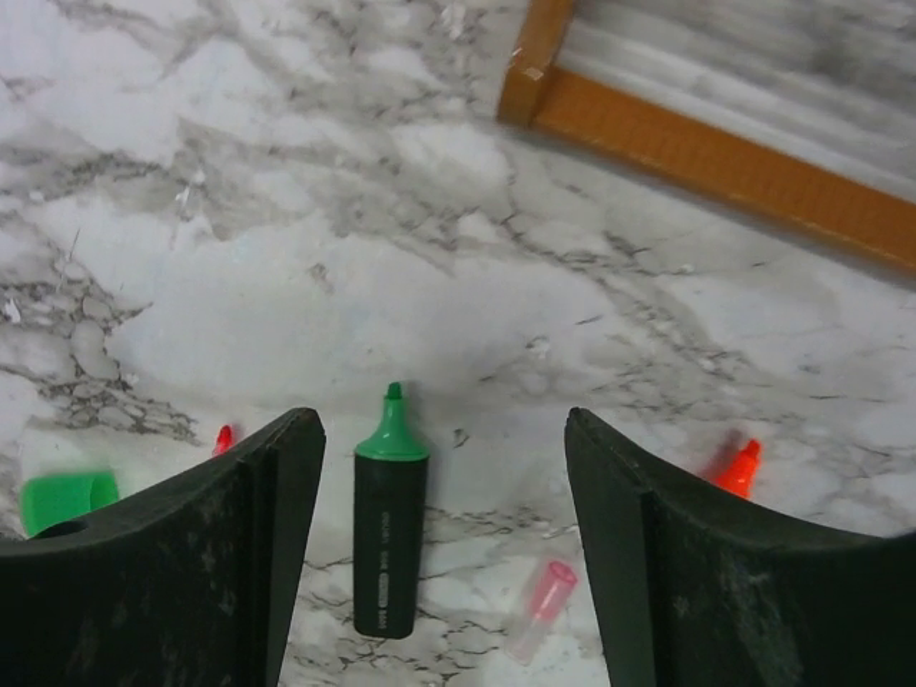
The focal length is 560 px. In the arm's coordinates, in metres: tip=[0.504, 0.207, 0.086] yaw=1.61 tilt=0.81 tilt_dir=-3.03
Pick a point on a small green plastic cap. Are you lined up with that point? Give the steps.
Small green plastic cap: at (52, 500)
Going straight down, the gripper lands at: (460, 388)
Gap right in the image ≈ -0.159 m
Gap up in the image ≈ -0.042 m
Image right, in the arm's axes = (cos(yaw), sin(yaw)) = (cos(1.61), sin(1.61)) = (-0.039, 0.999)
Image up, in the arm's axes = (-sin(yaw), cos(yaw)) = (-0.999, -0.039)
Move = gap right × image right + gap up × image up = -0.159 × (-0.039, 0.999) + (-0.042) × (-0.999, -0.039) = (0.048, -0.157) m
Target = tip + move = (0.504, 0.207) + (0.048, -0.157) = (0.552, 0.050) m
Distance to move = √(0.048² + (-0.157)²) = 0.164 m
Lined up (within 0.02 m)? 0.164 ≥ 0.02, so no
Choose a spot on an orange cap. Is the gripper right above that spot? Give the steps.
Orange cap: at (736, 480)
Going straight down, the gripper lands at: (460, 388)
Gap right in the image ≈ 0.099 m
Gap up in the image ≈ -0.032 m
Image right, in the arm's axes = (cos(yaw), sin(yaw)) = (cos(1.61), sin(1.61)) = (-0.039, 0.999)
Image up, in the arm's axes = (-sin(yaw), cos(yaw)) = (-0.999, -0.039)
Move = gap right × image right + gap up × image up = 0.099 × (-0.039, 0.999) + (-0.032) × (-0.999, -0.039) = (0.028, 0.100) m
Target = tip + move = (0.504, 0.207) + (0.028, 0.100) = (0.532, 0.307) m
Distance to move = √(0.028² + 0.100²) = 0.104 m
Lined up (within 0.02 m)? 0.104 ≥ 0.02, so no
